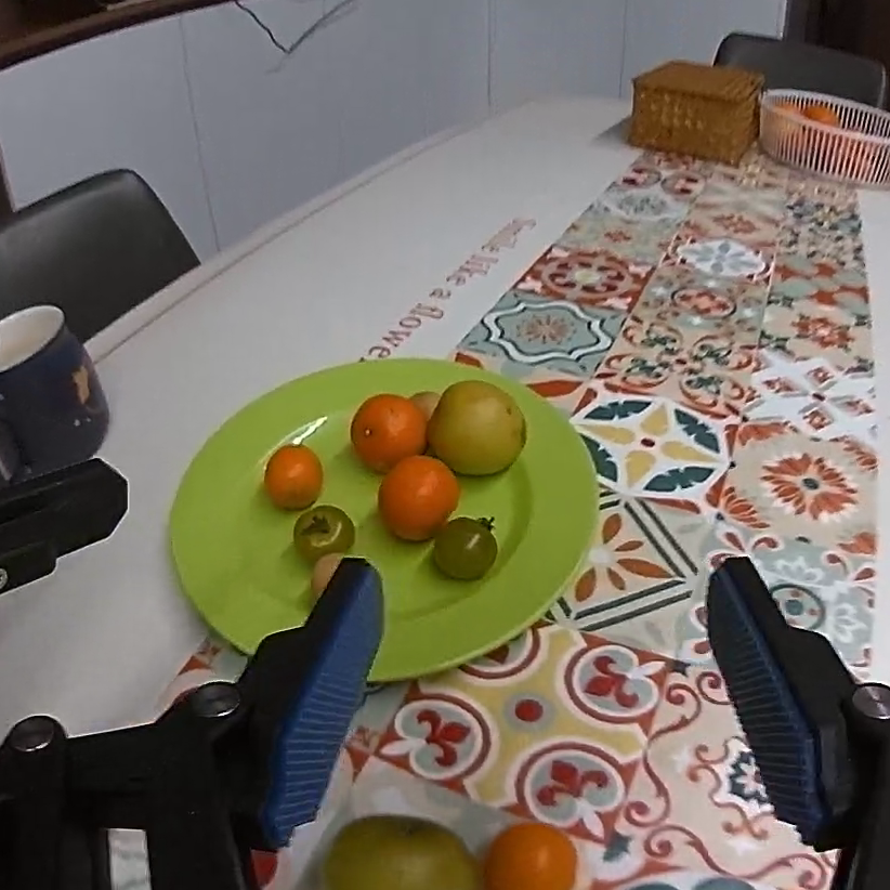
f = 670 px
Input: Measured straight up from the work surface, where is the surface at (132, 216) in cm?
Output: Relative to the work surface, the height of the surface at (132, 216) is 5.4 centimeters.
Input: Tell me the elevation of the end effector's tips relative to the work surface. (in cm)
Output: The fingertips are 14.9 centimeters off the work surface.
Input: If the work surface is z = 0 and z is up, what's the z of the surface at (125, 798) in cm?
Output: Measured up from the work surface, the surface at (125, 798) is at 17.9 centimeters.
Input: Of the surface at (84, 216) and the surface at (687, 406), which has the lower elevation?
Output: The one that's lower is the surface at (687, 406).
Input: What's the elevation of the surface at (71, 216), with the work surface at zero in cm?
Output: Measured up from the work surface, the surface at (71, 216) is at 7.7 centimeters.
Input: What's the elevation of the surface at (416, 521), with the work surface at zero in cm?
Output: The surface at (416, 521) is 2.8 centimeters above the work surface.
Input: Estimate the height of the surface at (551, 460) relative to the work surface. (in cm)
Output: Measured up from the work surface, the surface at (551, 460) is at 1.8 centimeters.
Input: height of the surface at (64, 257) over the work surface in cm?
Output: The surface at (64, 257) is 5.1 centimeters above the work surface.
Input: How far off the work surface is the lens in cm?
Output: The camera is 25.6 centimeters above the work surface.
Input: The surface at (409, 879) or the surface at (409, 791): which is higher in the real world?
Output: Of the surface at (409, 879) and the surface at (409, 791), the surface at (409, 879) is higher.
